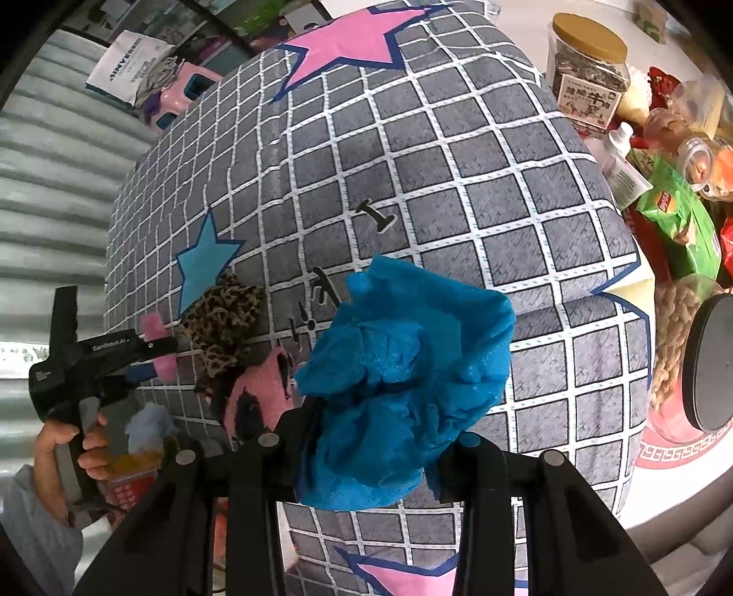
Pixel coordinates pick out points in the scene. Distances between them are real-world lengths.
The distance of point 428,124 from point 188,349 is about 12.6 inches.
Of point 188,349 and point 169,185, the one farther from the camera is point 169,185.
The actual distance between point 350,258 and point 174,443 is close to 9.1 inches.
The estimated depth of point 176,400 from the camera is 10.9 inches.
The image puts point 428,124 at a depth of 7.0 inches.
The scene depth at point 174,443 is 7.6 inches.
